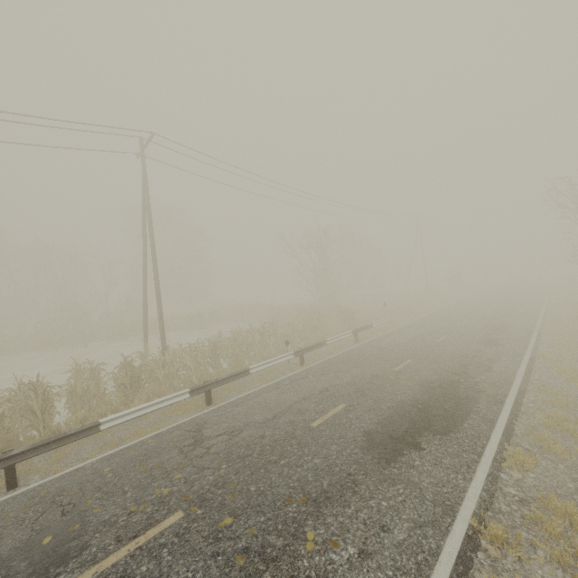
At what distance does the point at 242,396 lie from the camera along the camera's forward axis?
10344 mm

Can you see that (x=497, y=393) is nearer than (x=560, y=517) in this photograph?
No

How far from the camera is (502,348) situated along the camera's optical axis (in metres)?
13.1

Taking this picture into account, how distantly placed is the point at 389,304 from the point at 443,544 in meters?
29.1

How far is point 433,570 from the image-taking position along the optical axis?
12.6 ft

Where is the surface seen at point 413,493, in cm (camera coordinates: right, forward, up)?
(220, 512, -362)

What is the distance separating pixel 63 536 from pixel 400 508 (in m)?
5.61

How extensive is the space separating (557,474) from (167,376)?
1344cm

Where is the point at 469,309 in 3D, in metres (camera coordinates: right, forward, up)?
(15.22, 24.41, -1.72)

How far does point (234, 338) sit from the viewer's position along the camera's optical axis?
1600 centimetres

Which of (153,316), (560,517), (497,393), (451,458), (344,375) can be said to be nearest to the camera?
(560,517)

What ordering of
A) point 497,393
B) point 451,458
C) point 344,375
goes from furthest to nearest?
1. point 344,375
2. point 497,393
3. point 451,458

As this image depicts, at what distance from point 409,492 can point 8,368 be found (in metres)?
26.8

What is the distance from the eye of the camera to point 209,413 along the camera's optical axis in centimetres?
916

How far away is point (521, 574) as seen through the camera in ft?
12.6

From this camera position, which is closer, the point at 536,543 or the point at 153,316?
the point at 536,543

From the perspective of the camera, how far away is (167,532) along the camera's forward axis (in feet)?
15.3

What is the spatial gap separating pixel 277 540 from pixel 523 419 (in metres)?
6.99

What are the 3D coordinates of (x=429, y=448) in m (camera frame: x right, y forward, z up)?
(3.08, 6.33, -3.49)

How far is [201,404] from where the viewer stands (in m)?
10.4

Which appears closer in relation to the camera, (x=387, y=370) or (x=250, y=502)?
(x=250, y=502)

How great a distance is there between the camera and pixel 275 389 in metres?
10.5

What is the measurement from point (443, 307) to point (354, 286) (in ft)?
70.7
